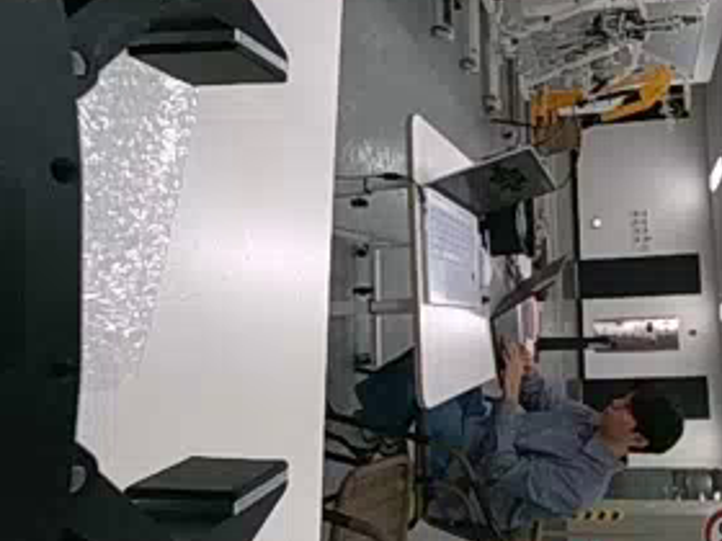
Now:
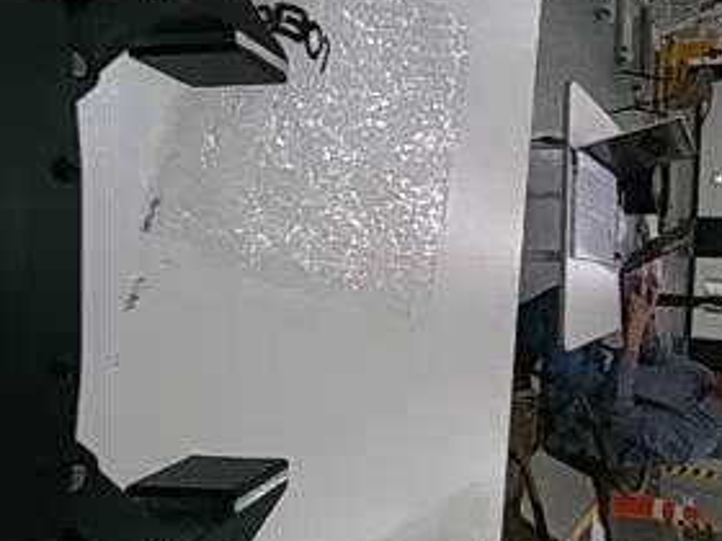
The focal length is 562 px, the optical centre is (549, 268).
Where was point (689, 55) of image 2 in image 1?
[558, 104]
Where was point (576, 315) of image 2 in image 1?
[438, 366]
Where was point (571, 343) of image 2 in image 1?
[434, 398]
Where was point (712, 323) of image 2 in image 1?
[604, 363]
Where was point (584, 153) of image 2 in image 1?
[432, 189]
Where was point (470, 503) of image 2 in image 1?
out of view
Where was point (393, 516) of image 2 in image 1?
out of view
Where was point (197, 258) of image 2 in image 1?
out of view
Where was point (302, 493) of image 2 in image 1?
out of view
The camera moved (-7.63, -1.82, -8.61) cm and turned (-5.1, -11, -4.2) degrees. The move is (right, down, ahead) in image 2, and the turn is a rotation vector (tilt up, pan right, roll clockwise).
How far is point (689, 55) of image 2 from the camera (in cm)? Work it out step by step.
Same point in image 1: (558, 104)
Lens distortion: small
Corrected for the turn = (558, 104) rotated by (5.1, 11, 4.2) degrees = (684, 48)
Shift in y = 48 - 55 = -7 px, too small to triangulate
Estimated depth ≈ 625.6 cm
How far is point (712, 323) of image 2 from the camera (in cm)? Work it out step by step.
Same point in image 1: (604, 363)
Lens distortion: small
Corrected for the turn = (604, 363) rotated by (5.1, 11, 4.2) degrees = (710, 323)
Shift in x = 710 - 712 = -2 px, too small to triangulate
Estimated depth ≈ 767.4 cm
